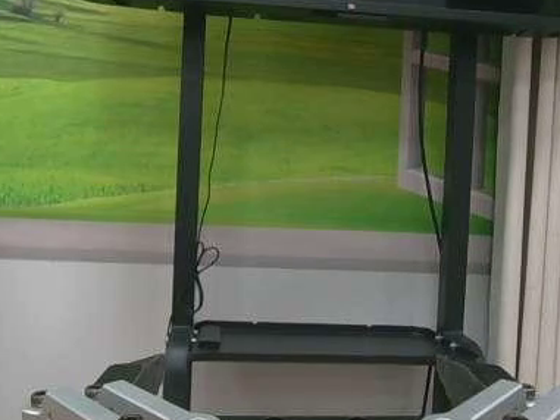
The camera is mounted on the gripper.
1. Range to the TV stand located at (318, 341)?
Approximately 998 millimeters.
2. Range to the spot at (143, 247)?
Approximately 1187 millimeters.
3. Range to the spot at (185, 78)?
Approximately 1052 millimeters.
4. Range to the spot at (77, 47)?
Approximately 1178 millimeters.
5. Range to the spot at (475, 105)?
Approximately 1206 millimeters.
